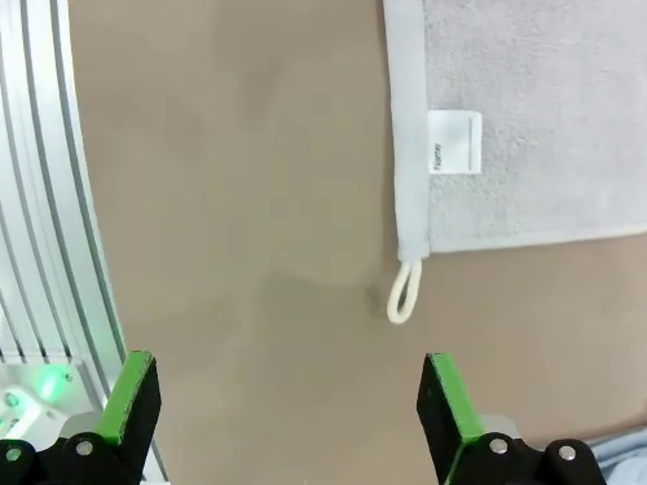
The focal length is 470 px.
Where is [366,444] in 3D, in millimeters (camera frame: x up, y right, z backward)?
(-128, 29, -280)

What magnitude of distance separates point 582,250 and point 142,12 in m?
0.26

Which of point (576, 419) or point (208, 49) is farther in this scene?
point (576, 419)

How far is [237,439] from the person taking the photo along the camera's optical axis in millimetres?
272

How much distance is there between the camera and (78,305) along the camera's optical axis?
386 millimetres

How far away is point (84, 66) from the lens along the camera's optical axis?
19.4 centimetres

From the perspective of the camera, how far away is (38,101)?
322mm

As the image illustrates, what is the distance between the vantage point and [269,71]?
0.663 ft

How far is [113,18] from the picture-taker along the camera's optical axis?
0.19 metres

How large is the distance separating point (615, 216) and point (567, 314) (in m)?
0.07

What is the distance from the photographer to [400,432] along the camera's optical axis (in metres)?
0.28

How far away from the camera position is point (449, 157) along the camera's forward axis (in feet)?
0.72

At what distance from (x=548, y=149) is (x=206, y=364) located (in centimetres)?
21.8

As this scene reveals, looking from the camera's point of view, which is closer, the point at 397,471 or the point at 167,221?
the point at 167,221

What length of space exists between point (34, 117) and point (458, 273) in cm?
34.2

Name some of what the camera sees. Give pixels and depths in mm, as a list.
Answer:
- towel (549, 76): 209 mm

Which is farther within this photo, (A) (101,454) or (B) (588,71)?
(B) (588,71)

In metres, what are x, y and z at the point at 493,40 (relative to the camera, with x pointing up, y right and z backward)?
(0.096, 0.083, -0.202)
